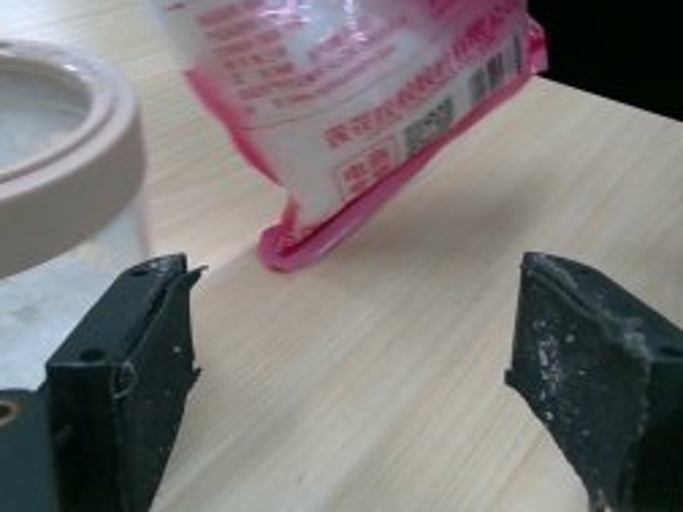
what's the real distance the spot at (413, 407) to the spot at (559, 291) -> That's roughly 10.4 cm.
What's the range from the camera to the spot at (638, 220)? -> It's 28.6 cm away.
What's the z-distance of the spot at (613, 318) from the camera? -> Maybe 8.0 cm.
